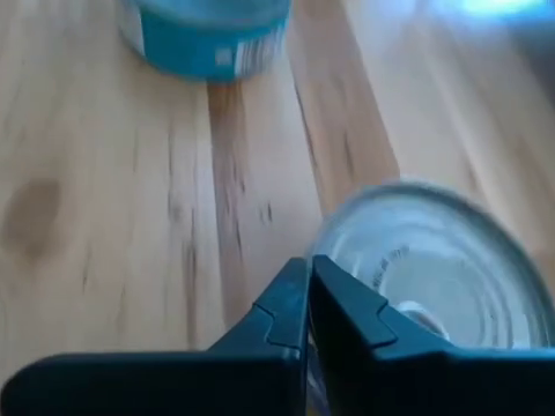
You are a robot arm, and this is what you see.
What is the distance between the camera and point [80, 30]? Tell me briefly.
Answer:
The camera is 17.9 centimeters from point [80, 30].
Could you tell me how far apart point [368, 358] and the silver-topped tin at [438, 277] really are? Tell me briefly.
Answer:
8.6 centimeters or so.
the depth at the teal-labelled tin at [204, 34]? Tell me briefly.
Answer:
About 15.5 centimeters from the camera.
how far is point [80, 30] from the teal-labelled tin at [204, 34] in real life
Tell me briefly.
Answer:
My estimate is 6.9 centimeters.
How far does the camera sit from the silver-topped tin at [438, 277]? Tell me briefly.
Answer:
It's 13.4 centimeters away.
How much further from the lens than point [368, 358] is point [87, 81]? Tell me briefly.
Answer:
Something like 10.7 centimeters.
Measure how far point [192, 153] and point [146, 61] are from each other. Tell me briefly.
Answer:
Roughly 5.6 centimeters in a straight line.
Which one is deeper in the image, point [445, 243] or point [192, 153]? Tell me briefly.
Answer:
I think point [192, 153].
